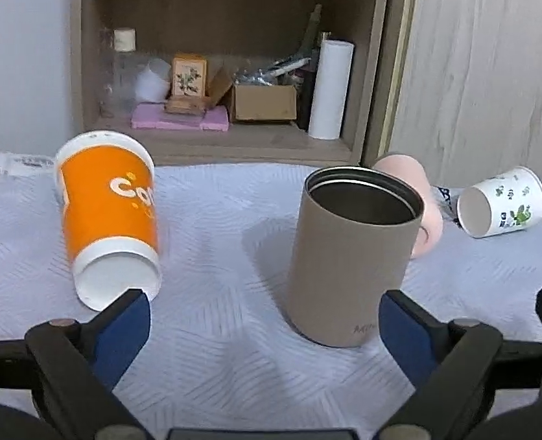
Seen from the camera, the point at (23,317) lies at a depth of 29.0 centimetres.
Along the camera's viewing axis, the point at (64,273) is 33.6 centimetres out.
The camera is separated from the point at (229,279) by 35.7 centimetres.
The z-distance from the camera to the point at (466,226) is 46.0 centimetres.
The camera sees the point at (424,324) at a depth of 11.3 centimetres.
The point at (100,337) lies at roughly 10.4 centimetres from the camera.
